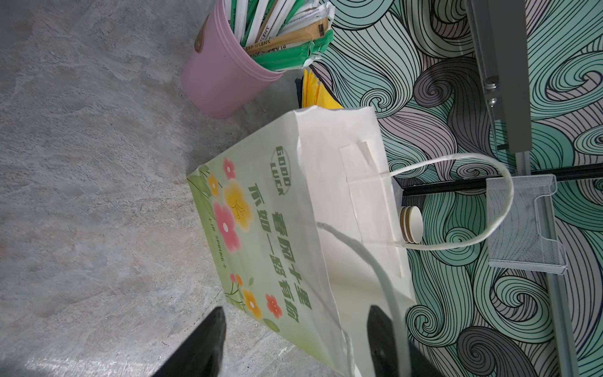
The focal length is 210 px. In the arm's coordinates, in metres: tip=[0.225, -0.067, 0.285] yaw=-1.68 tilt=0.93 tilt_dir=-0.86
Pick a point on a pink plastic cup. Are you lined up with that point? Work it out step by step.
Pink plastic cup: at (223, 77)
Going straight down, the gripper lands at: (159, 258)
Gap right in the picture ≈ 0.035 m
Gap up in the picture ≈ 0.227 m
Picture right, in the arm's axes = (cos(yaw), sin(yaw)) = (cos(-1.68), sin(-1.68)) = (-0.109, -0.994)
Picture up, in the arm's axes = (-sin(yaw), cos(yaw)) = (0.994, -0.109)
Move = gap right * picture right + gap up * picture up = 0.035 * (-0.109, -0.994) + 0.227 * (0.994, -0.109) = (0.222, -0.060) m
Goal = tip + move = (0.225, -0.067) + (0.222, -0.060) = (0.447, -0.127) m
Length of the move = sqrt(0.222^2 + (-0.060)^2) = 0.230 m
Lined up (within 0.02 m)? 0.230 >= 0.02, so no
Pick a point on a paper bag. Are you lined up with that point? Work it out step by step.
Paper bag: at (287, 179)
Going straight down, the gripper lands at: (159, 258)
Gap right in the picture ≈ 0.028 m
Gap up in the picture ≈ 0.068 m
Picture right, in the arm's axes = (cos(yaw), sin(yaw)) = (cos(-1.68), sin(-1.68)) = (-0.109, -0.994)
Picture up, in the arm's axes = (-sin(yaw), cos(yaw)) = (0.994, -0.109)
Move = gap right * picture right + gap up * picture up = 0.028 * (-0.109, -0.994) + 0.068 * (0.994, -0.109) = (0.065, -0.035) m
Goal = tip + move = (0.225, -0.067) + (0.065, -0.035) = (0.290, -0.102) m
Length of the move = sqrt(0.065^2 + (-0.035)^2) = 0.074 m
Lined up (within 0.02 m)? 0.074 >= 0.02, so no
